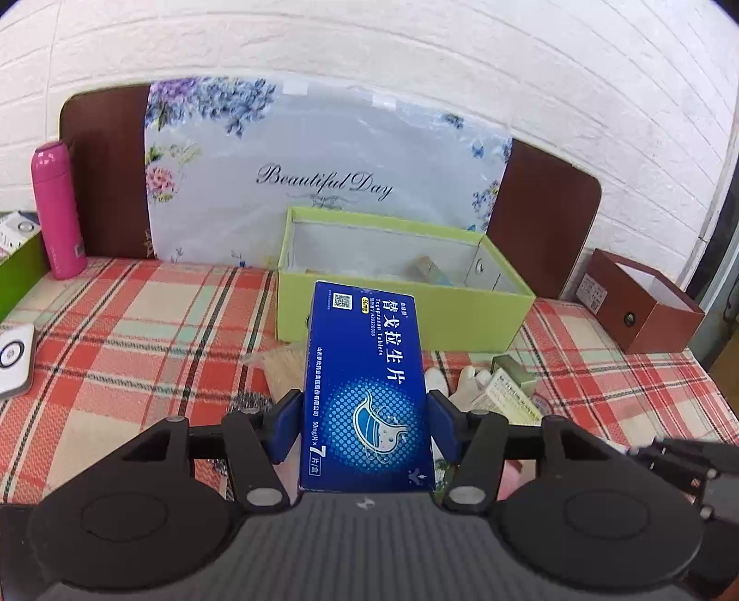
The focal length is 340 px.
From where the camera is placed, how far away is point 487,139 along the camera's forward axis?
0.394 m

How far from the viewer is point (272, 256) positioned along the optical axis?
46.1 cm

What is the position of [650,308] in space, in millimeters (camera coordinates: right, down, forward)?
(454, -7, 404)

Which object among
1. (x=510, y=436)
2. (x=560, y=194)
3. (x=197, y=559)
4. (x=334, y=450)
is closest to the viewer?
(x=197, y=559)

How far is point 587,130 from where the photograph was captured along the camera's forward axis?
0.407m

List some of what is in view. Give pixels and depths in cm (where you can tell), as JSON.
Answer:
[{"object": "pink bottle", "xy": [57, 213]}, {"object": "blue medicine box", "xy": [364, 383], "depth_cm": 13.8}, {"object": "open lime-green box", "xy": [462, 314], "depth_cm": 35.1}, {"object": "plaid tablecloth", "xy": [138, 333], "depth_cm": 30.9}, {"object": "brown box", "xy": [647, 309], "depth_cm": 41.1}]

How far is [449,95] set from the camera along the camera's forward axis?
0.376 m

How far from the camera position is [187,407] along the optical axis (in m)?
0.261

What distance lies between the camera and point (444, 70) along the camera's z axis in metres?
0.353

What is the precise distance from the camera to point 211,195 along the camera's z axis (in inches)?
15.43

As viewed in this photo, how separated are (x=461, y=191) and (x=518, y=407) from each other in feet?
0.967

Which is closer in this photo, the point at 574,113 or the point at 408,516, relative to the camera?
the point at 408,516

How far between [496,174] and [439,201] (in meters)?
0.093

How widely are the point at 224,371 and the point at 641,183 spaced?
0.756m

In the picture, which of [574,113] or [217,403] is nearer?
[217,403]

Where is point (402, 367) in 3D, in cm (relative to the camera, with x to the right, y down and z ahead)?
(1.6, 2.4, 14.8)

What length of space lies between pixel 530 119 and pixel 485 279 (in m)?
0.252

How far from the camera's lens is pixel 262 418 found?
4.19 inches
